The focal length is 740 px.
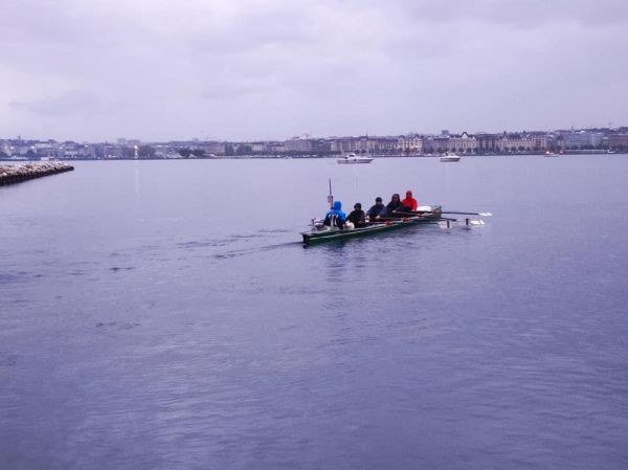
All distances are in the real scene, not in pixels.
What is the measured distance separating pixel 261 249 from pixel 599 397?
22.6 meters

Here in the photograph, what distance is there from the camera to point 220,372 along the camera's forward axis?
56.3 ft

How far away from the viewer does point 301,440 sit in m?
13.6

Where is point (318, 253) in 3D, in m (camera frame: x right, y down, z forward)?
(0.22, 0.87, 34.16)

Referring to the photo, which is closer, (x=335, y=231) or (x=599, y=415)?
(x=599, y=415)

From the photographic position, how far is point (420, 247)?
36.6 metres

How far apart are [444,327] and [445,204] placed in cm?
4639

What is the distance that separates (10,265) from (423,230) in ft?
74.5

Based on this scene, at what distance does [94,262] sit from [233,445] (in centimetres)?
2154

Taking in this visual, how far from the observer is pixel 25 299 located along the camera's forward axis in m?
24.8

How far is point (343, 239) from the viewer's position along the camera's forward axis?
3725 cm

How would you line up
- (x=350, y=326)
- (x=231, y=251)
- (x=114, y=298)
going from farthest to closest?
(x=231, y=251)
(x=114, y=298)
(x=350, y=326)

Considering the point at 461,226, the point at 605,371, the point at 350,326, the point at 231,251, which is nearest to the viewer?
the point at 605,371

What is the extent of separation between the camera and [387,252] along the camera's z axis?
3469 cm

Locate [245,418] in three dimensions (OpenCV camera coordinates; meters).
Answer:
(-1.34, 3.58, 14.49)

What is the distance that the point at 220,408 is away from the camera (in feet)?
48.9

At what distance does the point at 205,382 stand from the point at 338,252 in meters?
18.7

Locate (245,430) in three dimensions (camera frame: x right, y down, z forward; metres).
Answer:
(-1.29, 3.67, 13.93)

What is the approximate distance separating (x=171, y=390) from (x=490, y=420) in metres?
6.66

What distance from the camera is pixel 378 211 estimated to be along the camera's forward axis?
41.8 m

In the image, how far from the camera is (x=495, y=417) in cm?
1440

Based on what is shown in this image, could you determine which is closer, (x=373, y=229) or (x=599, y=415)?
(x=599, y=415)
